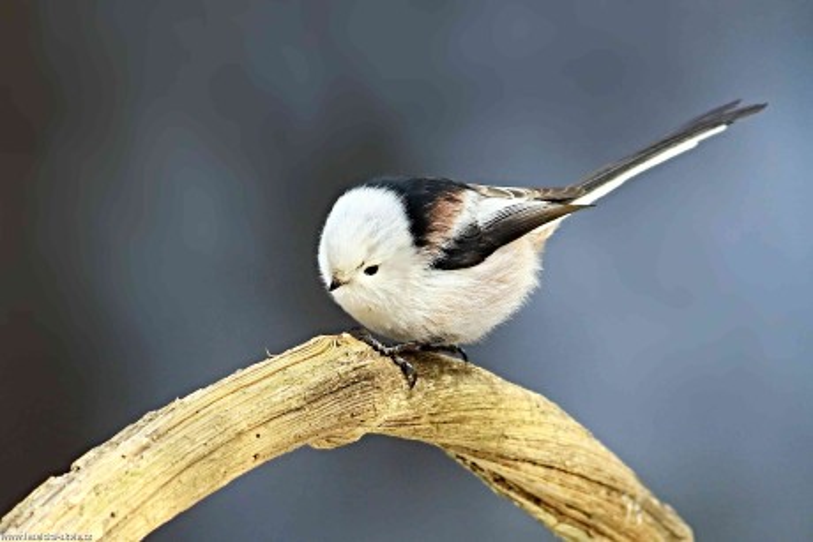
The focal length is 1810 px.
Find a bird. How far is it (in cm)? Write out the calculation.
Pixel: (462, 246)
Edge pixels: (334, 299), (766, 105)
Size in pixels = sqrt((766 - 334)**2 + (299 - 105)**2) = 474 px
Real size ~ 13.0 cm
Depth = focal length * real size / size in pixels = 1810 * 13.0 / 474 = 49.6 cm
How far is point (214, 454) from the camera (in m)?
0.426
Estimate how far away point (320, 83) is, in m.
0.587
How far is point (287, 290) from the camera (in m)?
0.579
